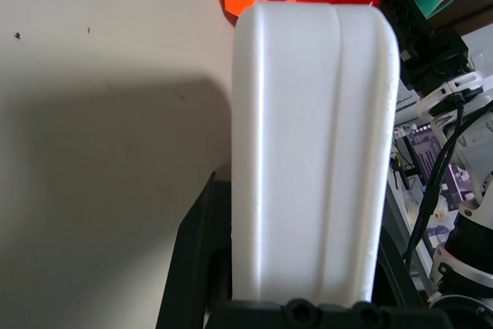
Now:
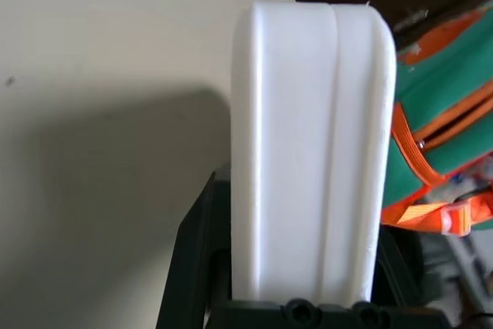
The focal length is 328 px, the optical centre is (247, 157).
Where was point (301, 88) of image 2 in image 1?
moved
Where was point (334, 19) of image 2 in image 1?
on the gripper
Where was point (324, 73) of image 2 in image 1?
moved
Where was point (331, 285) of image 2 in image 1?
moved
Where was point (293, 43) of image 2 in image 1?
moved
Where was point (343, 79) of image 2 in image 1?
moved
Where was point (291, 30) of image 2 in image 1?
moved
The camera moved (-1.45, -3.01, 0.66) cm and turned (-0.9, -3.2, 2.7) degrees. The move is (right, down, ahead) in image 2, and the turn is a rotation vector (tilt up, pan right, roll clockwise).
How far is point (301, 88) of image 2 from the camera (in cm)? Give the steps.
Same point in image 1: it moved, so can't triangulate
Depth ≈ 6.0 cm
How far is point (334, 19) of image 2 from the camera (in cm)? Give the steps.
Same point in image 1: it moves with the camera, so can't triangulate
Depth ≈ 6.1 cm
